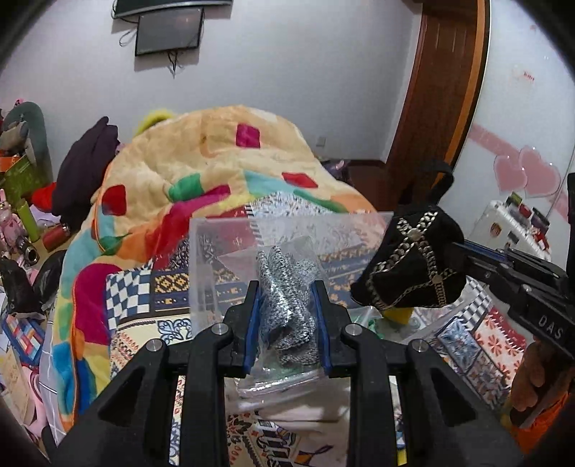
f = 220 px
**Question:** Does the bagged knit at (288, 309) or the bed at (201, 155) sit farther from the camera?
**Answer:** bed

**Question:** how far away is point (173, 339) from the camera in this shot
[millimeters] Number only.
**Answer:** 165

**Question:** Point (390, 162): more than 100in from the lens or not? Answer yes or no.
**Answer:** no

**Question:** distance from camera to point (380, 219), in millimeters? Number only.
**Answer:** 283

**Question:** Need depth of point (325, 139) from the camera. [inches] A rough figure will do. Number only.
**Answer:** 71

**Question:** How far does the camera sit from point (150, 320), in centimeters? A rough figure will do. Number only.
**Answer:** 17

